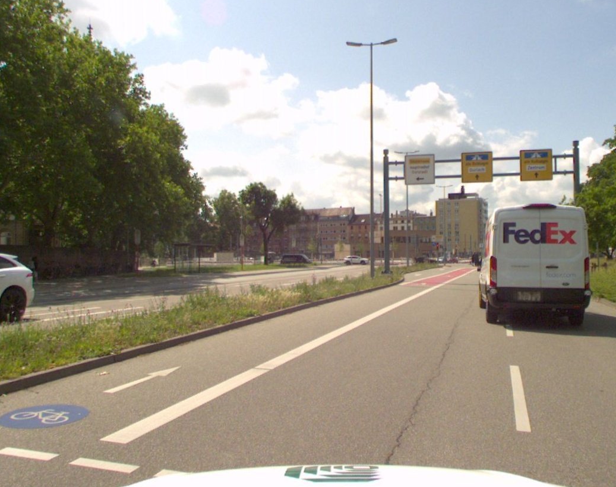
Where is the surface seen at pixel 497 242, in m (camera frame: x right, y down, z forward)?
(3.88, -0.03, 11.63)

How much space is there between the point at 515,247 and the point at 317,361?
5715mm

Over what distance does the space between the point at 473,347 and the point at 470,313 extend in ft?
17.6

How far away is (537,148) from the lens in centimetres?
3221

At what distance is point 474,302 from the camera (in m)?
17.6

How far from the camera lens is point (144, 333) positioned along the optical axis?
8.88 metres

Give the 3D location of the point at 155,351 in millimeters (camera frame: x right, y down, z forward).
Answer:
(-2187, 1540, 8374)

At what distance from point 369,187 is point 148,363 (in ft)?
75.3

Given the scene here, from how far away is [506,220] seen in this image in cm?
1161

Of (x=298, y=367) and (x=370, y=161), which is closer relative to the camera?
(x=298, y=367)

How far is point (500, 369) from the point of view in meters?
7.37

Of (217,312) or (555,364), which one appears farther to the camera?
(217,312)

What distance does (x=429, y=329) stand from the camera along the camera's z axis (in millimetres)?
11190

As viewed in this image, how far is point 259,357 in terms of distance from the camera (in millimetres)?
8082

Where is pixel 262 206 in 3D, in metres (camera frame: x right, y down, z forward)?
(-5.81, -4.64, 74.27)

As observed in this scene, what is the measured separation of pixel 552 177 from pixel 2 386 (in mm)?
31364

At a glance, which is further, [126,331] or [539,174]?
[539,174]

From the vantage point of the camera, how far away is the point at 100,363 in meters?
7.40

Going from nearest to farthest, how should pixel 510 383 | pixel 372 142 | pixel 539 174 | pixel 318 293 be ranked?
pixel 510 383 → pixel 318 293 → pixel 372 142 → pixel 539 174

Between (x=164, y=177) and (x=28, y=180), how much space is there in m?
11.9

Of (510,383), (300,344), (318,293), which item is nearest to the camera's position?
(510,383)

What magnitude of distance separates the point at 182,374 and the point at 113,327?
3.50 metres

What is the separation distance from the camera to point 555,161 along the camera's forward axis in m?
32.0
